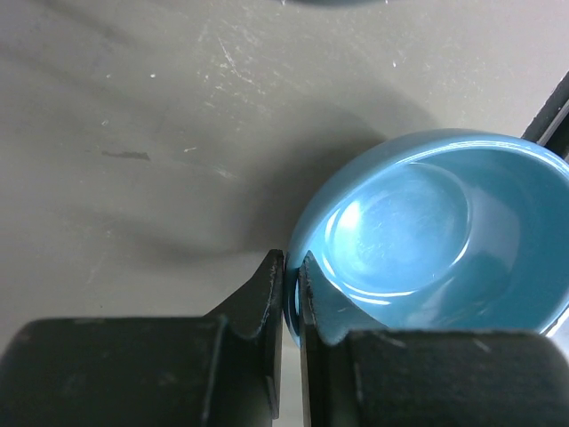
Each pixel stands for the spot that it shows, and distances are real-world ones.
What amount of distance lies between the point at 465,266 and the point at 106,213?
161 millimetres

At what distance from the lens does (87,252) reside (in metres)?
0.129

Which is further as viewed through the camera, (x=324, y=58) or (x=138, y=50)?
(x=324, y=58)

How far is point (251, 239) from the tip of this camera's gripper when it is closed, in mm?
19

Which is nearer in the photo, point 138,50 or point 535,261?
point 138,50

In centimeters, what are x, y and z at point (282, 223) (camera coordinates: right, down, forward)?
(-0.3, 0.4, 15.4)

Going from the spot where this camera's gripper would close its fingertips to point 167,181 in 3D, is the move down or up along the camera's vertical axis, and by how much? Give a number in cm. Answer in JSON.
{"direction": "up", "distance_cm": 3.1}

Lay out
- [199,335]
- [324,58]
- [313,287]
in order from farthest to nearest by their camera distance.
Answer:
[324,58] → [313,287] → [199,335]

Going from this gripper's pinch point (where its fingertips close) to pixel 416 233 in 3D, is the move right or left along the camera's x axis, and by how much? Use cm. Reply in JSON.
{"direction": "right", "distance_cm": 5.9}

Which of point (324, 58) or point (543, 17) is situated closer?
point (324, 58)

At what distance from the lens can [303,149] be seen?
14.1 cm

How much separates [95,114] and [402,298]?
0.154 meters

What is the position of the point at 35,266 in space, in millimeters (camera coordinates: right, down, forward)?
(-92, 19, 125)

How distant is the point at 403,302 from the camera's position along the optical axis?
0.174 metres

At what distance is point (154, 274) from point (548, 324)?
0.166 metres

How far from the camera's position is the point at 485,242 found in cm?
16.2

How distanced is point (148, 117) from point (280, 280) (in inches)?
2.79

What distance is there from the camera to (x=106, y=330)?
0.112 feet

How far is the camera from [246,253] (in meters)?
0.154

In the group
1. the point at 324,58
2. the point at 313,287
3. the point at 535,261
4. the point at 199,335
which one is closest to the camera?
the point at 199,335

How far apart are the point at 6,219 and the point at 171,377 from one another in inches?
4.66

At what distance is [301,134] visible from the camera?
0.455 feet

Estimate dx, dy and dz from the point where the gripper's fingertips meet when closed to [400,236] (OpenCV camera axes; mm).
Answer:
(52, -9, 14)

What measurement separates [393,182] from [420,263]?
4.7cm

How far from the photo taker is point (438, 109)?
0.156m

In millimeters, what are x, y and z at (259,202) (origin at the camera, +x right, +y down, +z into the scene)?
(-12, -5, 145)

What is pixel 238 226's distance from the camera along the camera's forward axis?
0.481 feet
